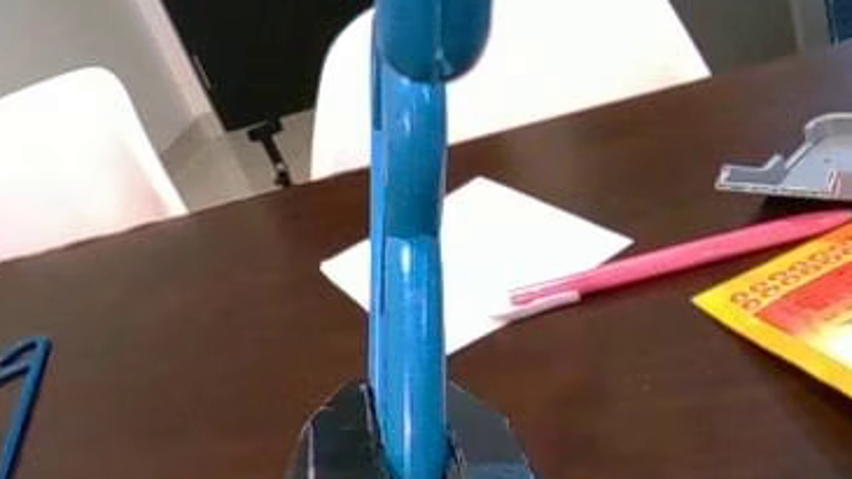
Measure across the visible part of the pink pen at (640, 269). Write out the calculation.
Real size ≈ 13.3 cm
Opposite edges: (512, 305), (851, 210)
Size in pixels = √((851 − 512)² + (305 − 210)²) = 352 px
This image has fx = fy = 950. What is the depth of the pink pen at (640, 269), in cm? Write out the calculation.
Depth = focal length × real size / size in pixels = 950 × 13.3 / 352 = 35.9 cm
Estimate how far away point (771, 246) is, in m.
0.37
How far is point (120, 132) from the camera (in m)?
0.86
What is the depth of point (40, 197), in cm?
90.1
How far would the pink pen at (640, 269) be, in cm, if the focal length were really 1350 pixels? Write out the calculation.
Depth = focal length × real size / size in pixels = 1350 × 13.3 / 352 = 51.0 cm
